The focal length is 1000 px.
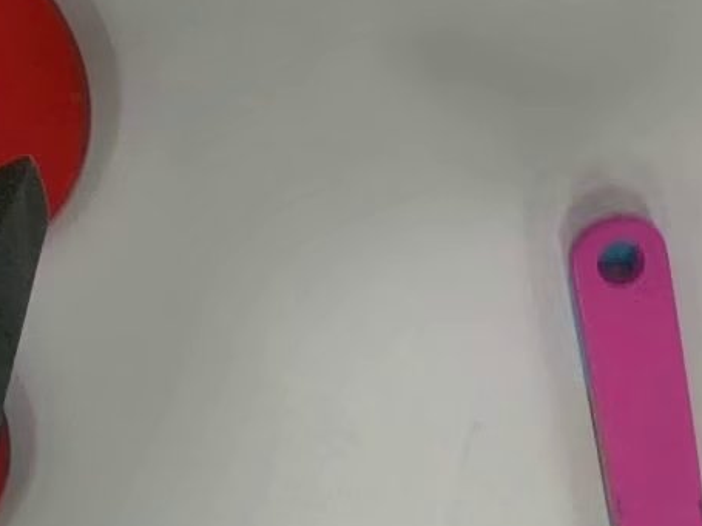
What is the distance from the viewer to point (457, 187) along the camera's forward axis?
0.206 metres

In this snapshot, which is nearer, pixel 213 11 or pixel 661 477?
pixel 213 11

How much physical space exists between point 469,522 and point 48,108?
12.9 cm

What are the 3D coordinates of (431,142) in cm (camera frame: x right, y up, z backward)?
(1.7, 2.5, -20.3)

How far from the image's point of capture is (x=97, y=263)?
0.207 meters

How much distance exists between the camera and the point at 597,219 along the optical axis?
0.685 feet

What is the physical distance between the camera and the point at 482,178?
0.675ft

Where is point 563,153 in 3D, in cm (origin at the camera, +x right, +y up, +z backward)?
(4.4, 2.3, -20.5)

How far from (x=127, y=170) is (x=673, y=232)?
4.53 inches

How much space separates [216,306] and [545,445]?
0.080 m

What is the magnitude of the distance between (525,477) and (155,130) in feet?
0.367

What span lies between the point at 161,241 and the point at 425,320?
58 millimetres

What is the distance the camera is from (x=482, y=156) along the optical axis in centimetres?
20.4

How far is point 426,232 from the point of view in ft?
0.684

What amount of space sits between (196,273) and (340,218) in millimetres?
32

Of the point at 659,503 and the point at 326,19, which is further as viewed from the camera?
the point at 659,503

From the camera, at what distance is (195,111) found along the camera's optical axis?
0.199 m

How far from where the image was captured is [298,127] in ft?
0.659

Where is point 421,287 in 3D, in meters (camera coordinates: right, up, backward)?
(0.015, -0.005, -0.212)

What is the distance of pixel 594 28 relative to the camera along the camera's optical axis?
0.650 feet
